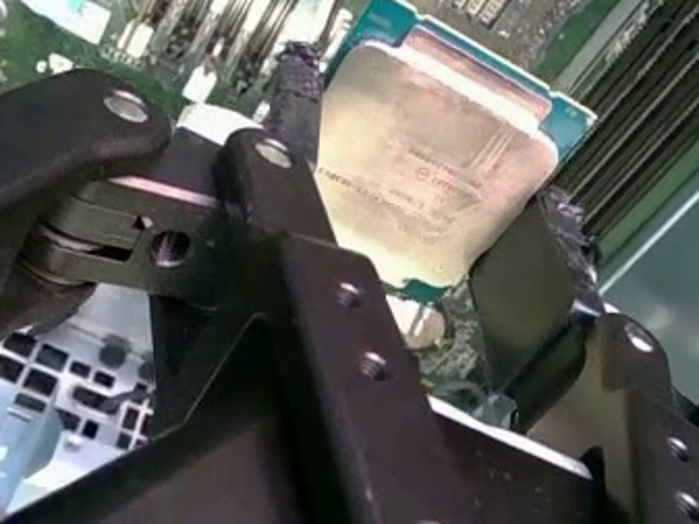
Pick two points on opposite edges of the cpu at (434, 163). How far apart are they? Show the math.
True size: about 4.2 cm
Endpoints: (323, 93), (516, 214)
Size in pixels = sqrt((516 - 323)^2 + (214 - 93)^2) = 228 px
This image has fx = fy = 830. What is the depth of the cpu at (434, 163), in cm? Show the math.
Depth = focal length * true size / size in pixels = 830 * 4.2 / 228 = 15.3 cm
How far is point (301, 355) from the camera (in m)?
0.08
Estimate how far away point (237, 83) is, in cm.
24.2
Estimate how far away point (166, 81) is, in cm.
23.0
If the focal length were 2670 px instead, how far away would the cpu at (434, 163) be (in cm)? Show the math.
Depth = focal length * true size / size in pixels = 2670 * 4.2 / 228 = 49.2 cm
